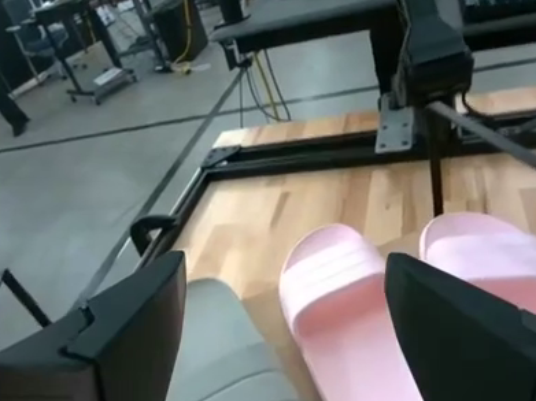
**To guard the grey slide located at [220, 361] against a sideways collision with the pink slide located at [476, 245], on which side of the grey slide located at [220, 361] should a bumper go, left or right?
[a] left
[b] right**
[b] right

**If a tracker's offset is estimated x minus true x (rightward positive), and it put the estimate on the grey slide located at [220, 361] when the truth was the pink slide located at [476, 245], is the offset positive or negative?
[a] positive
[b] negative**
[b] negative

